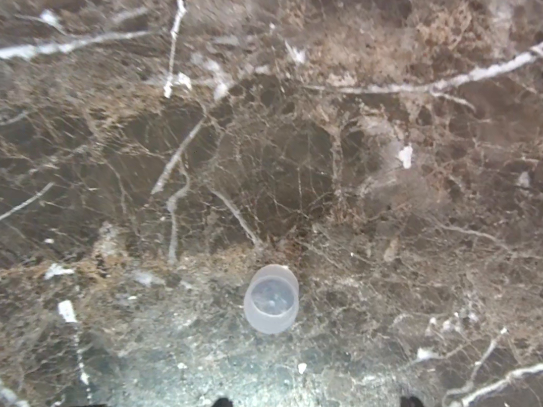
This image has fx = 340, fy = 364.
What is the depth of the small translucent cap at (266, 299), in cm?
15.8
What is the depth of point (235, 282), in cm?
17.6
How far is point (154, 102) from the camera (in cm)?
17.3
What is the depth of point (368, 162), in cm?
18.1
